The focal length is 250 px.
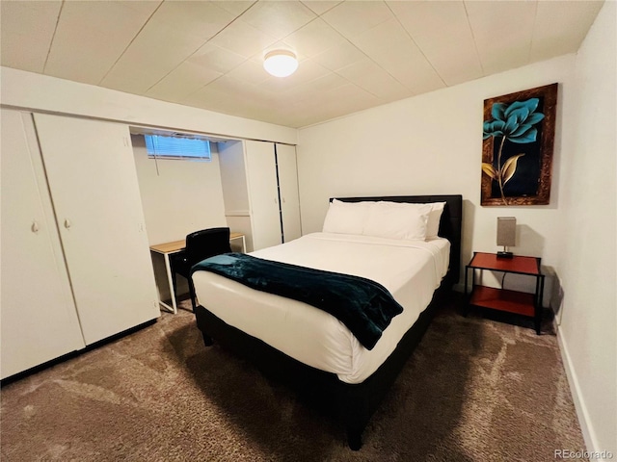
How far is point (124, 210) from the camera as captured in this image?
2381 mm

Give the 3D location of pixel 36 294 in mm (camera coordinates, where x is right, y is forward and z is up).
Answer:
(-2137, 1939, -496)

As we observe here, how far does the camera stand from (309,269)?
1.71 m

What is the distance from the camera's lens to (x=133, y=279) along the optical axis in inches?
97.0

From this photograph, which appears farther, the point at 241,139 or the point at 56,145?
the point at 241,139

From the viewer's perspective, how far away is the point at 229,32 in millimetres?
1554

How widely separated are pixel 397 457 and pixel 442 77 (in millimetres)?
2945

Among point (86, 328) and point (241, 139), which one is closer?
point (86, 328)

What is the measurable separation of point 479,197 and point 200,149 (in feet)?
11.6

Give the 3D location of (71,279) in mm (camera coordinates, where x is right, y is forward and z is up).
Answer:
(-2018, 2107, -415)

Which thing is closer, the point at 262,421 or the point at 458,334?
the point at 262,421

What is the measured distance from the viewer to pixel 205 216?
3609 mm

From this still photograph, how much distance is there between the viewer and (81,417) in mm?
1527

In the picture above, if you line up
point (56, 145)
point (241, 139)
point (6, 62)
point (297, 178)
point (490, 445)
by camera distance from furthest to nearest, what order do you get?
1. point (297, 178)
2. point (241, 139)
3. point (56, 145)
4. point (6, 62)
5. point (490, 445)

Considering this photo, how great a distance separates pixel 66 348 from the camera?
2088 millimetres

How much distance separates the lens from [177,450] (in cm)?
126

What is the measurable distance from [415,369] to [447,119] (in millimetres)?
2474

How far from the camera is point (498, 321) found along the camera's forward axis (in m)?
2.21

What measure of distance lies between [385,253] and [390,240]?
449 millimetres

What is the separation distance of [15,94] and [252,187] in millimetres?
2190

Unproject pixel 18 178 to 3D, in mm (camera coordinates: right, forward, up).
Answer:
(-2153, 1837, 390)

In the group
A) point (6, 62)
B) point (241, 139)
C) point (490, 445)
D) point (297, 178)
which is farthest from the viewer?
point (297, 178)

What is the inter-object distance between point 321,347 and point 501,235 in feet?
6.93
